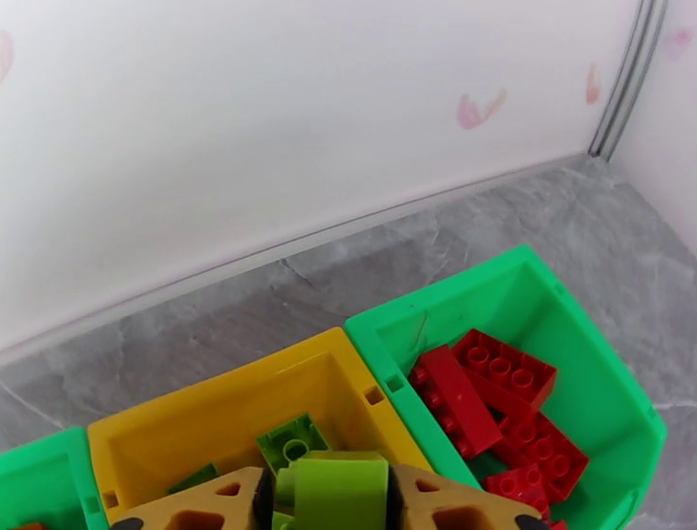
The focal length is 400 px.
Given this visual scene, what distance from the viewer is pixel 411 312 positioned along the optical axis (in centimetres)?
17.6

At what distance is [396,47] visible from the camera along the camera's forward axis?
24.6cm

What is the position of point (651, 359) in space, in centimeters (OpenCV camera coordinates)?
(26.7, 7.7, 26.0)

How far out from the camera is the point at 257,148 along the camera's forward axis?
0.252 metres

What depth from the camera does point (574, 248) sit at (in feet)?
1.093

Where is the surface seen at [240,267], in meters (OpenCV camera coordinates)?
(-0.080, 0.002, 0.288)

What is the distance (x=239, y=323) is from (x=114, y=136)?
0.474 feet

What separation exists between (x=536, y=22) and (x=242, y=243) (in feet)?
1.099

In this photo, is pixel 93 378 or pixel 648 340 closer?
pixel 93 378

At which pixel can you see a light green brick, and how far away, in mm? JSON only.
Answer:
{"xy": [337, 502], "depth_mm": 72}

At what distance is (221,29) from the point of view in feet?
0.598

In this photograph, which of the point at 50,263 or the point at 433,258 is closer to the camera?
the point at 50,263

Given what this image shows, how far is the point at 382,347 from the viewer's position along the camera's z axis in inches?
6.38

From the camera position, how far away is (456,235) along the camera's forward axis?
1.069 feet

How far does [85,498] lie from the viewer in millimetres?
105

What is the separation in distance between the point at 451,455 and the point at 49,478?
0.580 ft

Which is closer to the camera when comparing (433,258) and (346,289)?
(346,289)

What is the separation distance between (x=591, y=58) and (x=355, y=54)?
33.5 centimetres
